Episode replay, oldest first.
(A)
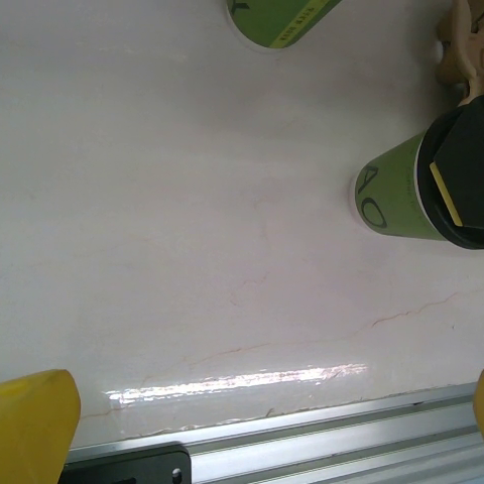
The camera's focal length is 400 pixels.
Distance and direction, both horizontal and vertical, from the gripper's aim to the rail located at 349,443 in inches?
2.5 inches right, then 8.8 inches down.

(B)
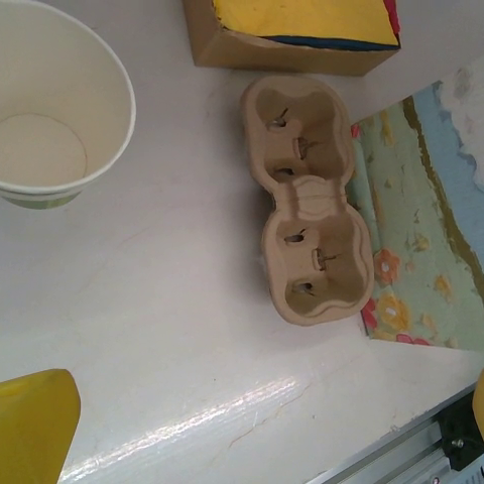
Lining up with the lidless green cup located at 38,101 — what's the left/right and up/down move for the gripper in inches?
5.9 inches left, then 1.7 inches up.

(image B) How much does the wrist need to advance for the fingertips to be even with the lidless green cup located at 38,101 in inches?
7.7 inches.

